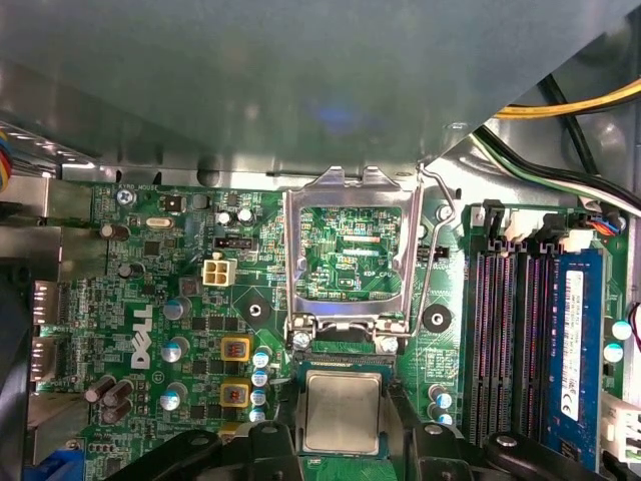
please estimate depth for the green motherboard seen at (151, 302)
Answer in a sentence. Its depth is about 0.163 m.
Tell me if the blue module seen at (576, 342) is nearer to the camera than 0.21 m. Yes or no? Yes.
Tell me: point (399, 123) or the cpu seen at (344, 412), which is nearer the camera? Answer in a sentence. Point (399, 123) is nearer the lens.
